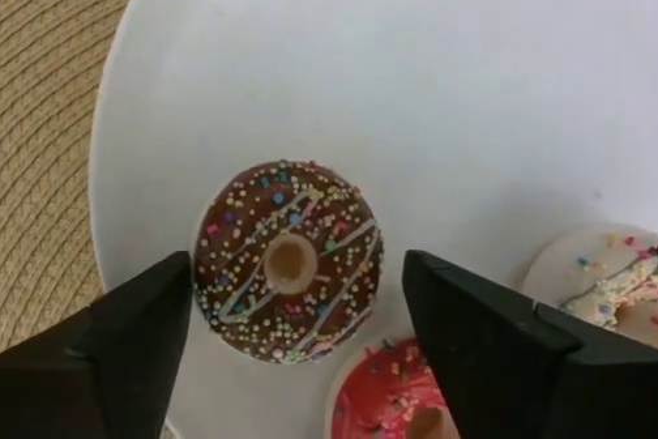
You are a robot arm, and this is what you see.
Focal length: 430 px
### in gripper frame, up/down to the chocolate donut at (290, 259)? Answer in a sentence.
Looking through the wrist camera, the vertical separation between the gripper's forward line and the chocolate donut at (290, 259) is 0.01 m up.

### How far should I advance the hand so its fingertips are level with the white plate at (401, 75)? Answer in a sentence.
Looking down the gripper's axis, the fingertips are behind the white plate at (401, 75) by 0.03 m.

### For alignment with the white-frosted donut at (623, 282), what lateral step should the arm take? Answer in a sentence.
The sideways correction needed to align the end effector with the white-frosted donut at (623, 282) is 0.08 m to the right.

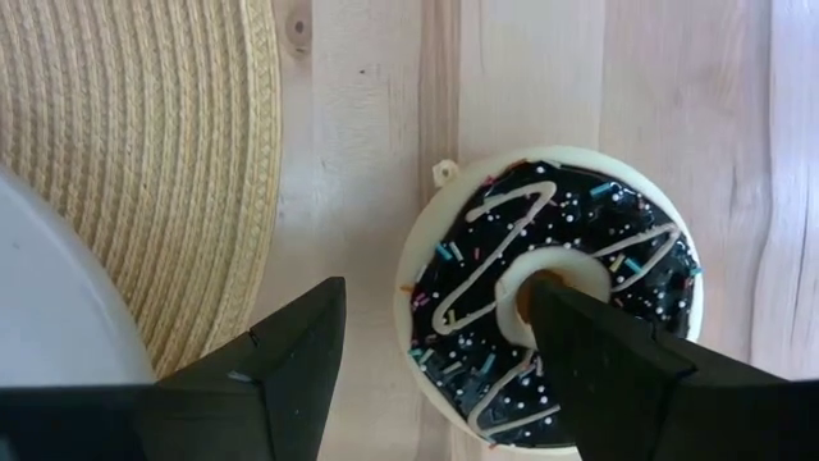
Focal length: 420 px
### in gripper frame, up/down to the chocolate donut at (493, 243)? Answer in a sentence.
Looking through the wrist camera, the vertical separation between the gripper's forward line and the chocolate donut at (493, 243) is 0.02 m up.

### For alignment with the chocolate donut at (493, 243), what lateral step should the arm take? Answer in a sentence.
The sideways correction needed to align the end effector with the chocolate donut at (493, 243) is 0.01 m to the right.

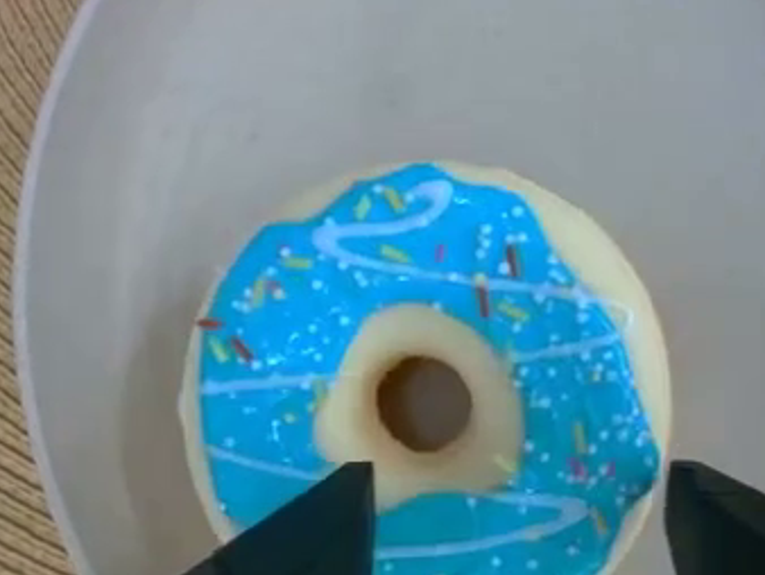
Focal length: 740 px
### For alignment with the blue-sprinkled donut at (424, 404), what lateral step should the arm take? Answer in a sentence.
The sideways correction needed to align the end effector with the blue-sprinkled donut at (424, 404) is 0.02 m to the left.

